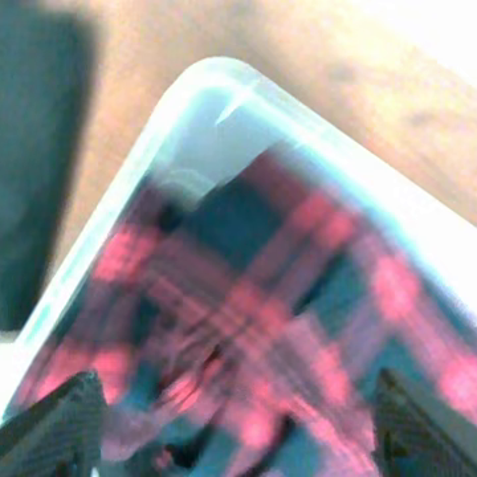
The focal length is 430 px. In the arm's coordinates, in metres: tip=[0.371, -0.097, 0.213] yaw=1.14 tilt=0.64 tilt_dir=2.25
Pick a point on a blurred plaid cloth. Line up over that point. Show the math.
Blurred plaid cloth: pixel (331, 305)
Going straight down, the gripper lands at: (151, 335)
Error right in the picture ~ 0.090 m
Error up in the picture ~ 0.014 m
Picture right, in the arm's axes = (cos(yaw), sin(yaw)) = (cos(1.14), sin(1.14)) = (0.418, 0.909)
Picture up, in the arm's axes = (-sin(yaw), cos(yaw)) = (-0.909, 0.418)
Move = error right * picture right + error up * picture up = 0.090 * (0.418, 0.909) + 0.014 * (-0.909, 0.418) = (0.025, 0.088) m
Goal = tip + move = (0.371, -0.097) + (0.025, 0.088) = (0.396, -0.009) m
Length of the move = sqrt(0.025**2 + 0.088**2) = 0.091 m
Lined up to begin with (within 0.02 m)? 0.091 >= 0.02, so no
